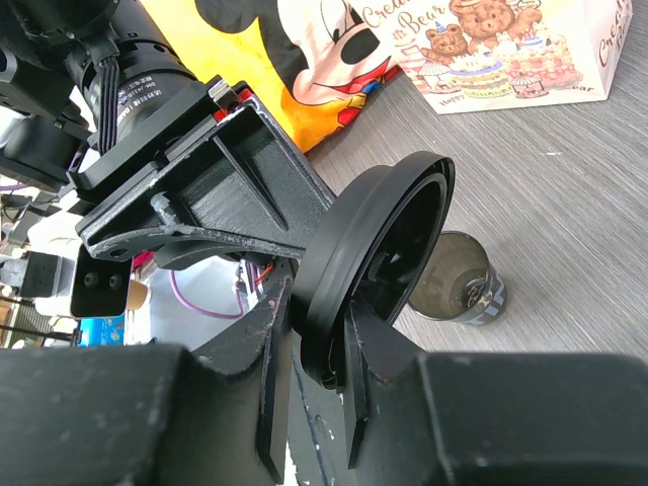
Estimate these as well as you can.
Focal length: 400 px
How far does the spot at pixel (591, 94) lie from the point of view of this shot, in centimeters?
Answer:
42.0
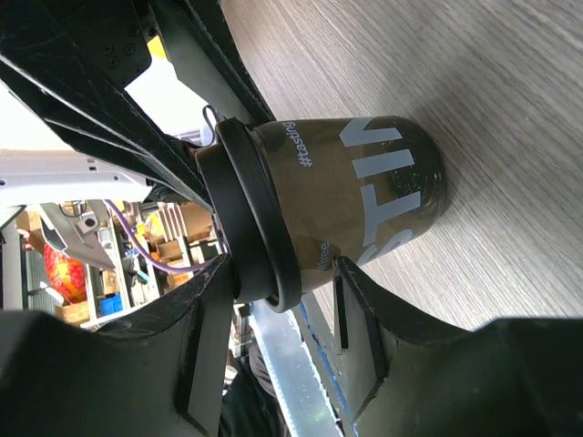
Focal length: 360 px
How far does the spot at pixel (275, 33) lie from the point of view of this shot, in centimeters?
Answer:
31.1
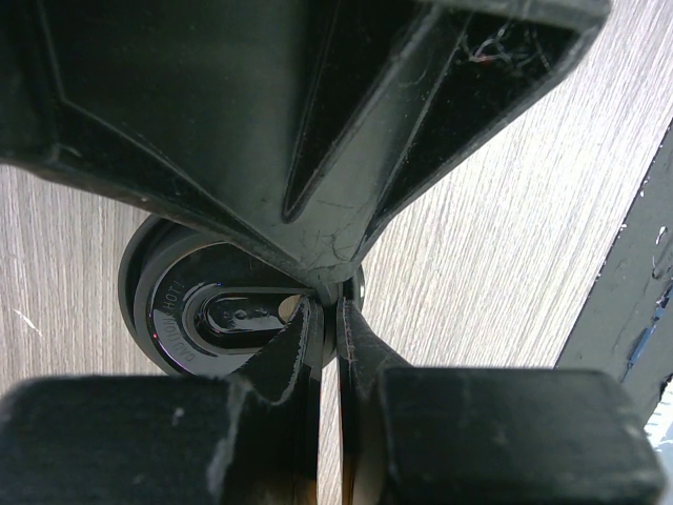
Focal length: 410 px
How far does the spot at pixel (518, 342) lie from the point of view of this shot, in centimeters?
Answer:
30.7
